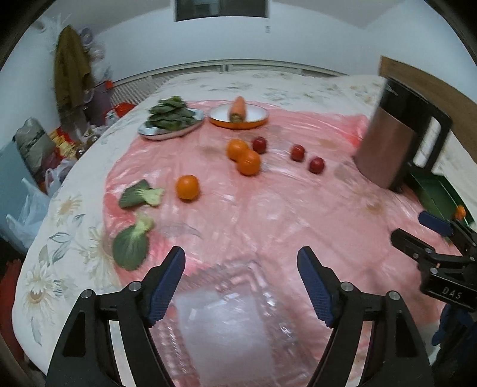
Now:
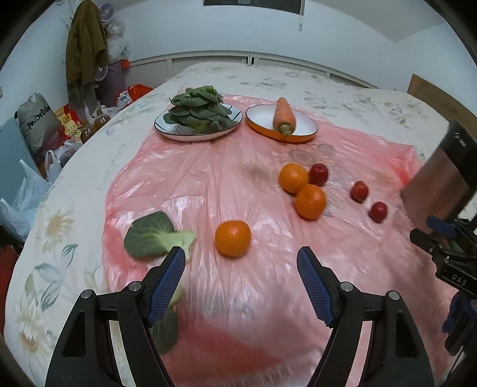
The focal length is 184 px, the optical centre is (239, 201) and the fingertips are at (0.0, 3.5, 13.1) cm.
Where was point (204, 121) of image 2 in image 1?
[173, 122]
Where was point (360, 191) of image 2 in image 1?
[297, 152]
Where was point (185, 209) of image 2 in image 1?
[158, 176]
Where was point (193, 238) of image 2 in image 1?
[162, 191]
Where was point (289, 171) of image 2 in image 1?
[233, 145]
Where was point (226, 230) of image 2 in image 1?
[181, 181]
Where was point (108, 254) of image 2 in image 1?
[108, 209]
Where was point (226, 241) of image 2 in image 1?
[181, 188]
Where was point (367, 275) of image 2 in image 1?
[298, 207]
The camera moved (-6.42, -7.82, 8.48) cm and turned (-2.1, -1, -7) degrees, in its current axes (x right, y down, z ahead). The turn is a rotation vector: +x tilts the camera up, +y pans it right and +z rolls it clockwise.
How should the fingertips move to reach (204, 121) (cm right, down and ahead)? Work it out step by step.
Same point in image 1: (173, 122)
Lens distortion: too large to triangulate
Estimated depth ≈ 29.8 cm
Right of the camera ≈ -6.3 cm
Down from the camera ≈ -14.0 cm
From the fingertips = (right, down, depth) - fingertips = (-6.3, -14.0, 29.8) - (0.0, 3.5, 13.1) = (-6.3, -17.5, 16.7) cm
Between the fingers? no
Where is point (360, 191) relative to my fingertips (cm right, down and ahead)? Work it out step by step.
Same point in image 1: (297, 152)
Lens distortion: too large to triangulate
Estimated depth ≈ 24.4 cm
Right of the camera ≈ 19.1 cm
Down from the camera ≈ -1.5 cm
From the fingertips = (right, down, depth) - fingertips = (19.1, -1.5, 24.4) - (0.0, 3.5, 13.1) = (19.1, -5.0, 11.3) cm
Between the fingers? no
